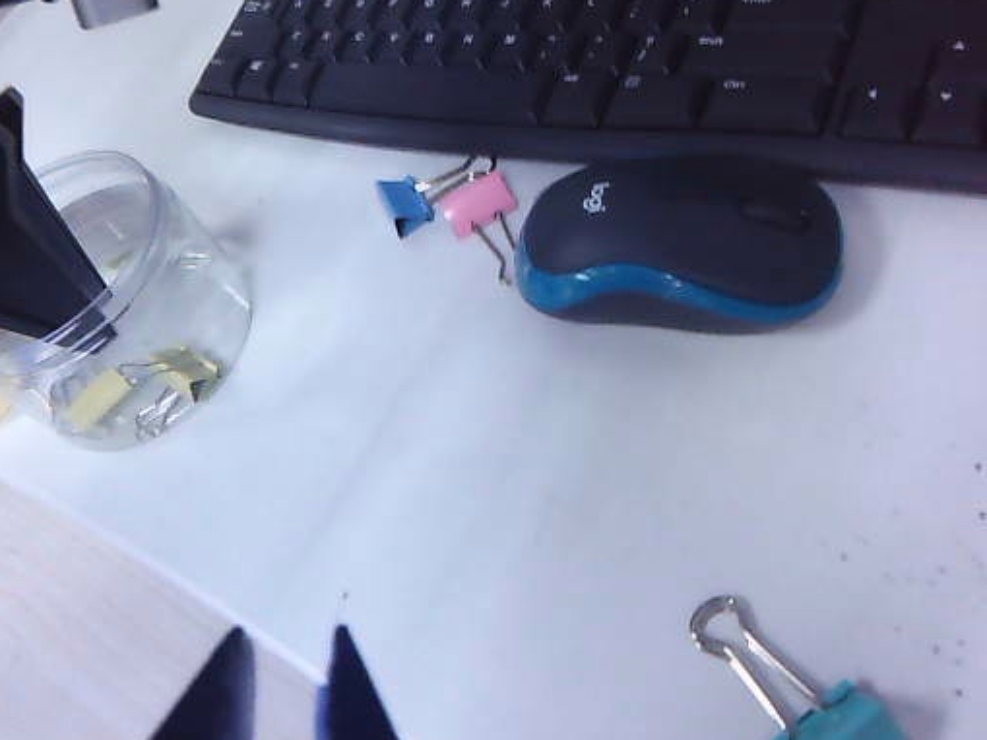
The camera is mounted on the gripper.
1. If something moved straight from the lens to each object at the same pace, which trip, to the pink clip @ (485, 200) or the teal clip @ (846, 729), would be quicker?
The teal clip.
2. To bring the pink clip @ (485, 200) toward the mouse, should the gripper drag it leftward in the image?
No.
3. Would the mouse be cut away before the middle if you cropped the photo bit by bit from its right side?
Yes.
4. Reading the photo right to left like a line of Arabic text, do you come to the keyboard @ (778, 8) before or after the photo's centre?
Before.
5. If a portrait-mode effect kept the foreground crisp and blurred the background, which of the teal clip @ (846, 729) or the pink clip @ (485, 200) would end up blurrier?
The pink clip.
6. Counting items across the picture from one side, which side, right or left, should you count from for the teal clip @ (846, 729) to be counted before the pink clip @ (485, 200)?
Right.
